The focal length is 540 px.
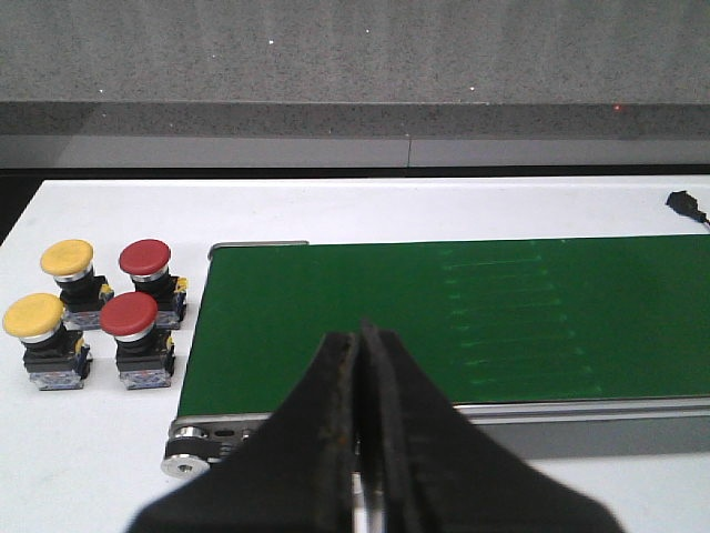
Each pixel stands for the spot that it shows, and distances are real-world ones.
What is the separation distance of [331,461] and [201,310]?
343 millimetres

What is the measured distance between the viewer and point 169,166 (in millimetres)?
625

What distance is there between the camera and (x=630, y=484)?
366 millimetres

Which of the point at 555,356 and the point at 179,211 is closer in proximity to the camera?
the point at 555,356

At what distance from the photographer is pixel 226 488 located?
0.202ft

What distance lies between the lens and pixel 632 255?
43.6 centimetres

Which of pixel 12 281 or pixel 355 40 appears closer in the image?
pixel 12 281

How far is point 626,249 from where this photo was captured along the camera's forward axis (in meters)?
0.442

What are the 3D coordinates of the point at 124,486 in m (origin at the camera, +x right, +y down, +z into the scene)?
(-0.154, 0.163, 0.365)

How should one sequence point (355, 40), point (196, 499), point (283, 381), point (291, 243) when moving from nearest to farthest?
point (196, 499) < point (283, 381) < point (291, 243) < point (355, 40)

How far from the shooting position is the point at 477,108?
22.42 inches

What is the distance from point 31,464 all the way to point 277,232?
0.283 meters

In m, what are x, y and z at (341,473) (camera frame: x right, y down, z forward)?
(-0.002, 0.029, 0.069)

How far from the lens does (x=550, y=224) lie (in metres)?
0.569

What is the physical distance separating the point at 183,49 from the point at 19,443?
0.460m

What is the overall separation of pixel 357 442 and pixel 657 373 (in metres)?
0.311

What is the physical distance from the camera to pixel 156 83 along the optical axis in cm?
58.8

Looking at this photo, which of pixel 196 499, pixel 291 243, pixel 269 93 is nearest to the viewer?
pixel 196 499

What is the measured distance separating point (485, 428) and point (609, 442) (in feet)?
0.305

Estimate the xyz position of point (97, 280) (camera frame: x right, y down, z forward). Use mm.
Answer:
(-213, 32, 451)

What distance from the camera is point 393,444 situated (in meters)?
0.075

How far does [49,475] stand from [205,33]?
1.745 ft

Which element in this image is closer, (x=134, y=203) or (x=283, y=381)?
(x=283, y=381)
